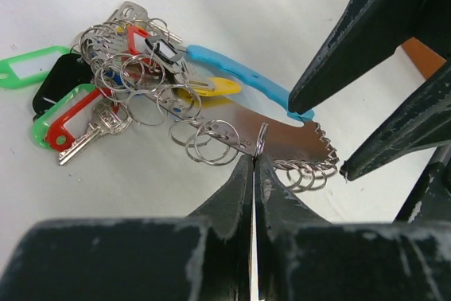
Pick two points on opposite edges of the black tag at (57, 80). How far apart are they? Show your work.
True span ≈ 3.6 cm
Edge pixels: (34, 96), (85, 62)
Span in pixels = √((85 - 34)² + (96 - 62)²) = 61 px
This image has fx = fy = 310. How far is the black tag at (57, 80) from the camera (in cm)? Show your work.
Depth = focal length × true span / span in pixels = 310 × 3.6 / 61 = 18.3 cm
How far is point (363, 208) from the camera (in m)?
0.283
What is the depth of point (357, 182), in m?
0.292
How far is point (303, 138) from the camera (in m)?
0.178
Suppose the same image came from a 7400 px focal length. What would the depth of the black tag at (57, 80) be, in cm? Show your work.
Depth = focal length × true span / span in pixels = 7400 × 3.6 / 61 = 436.7 cm
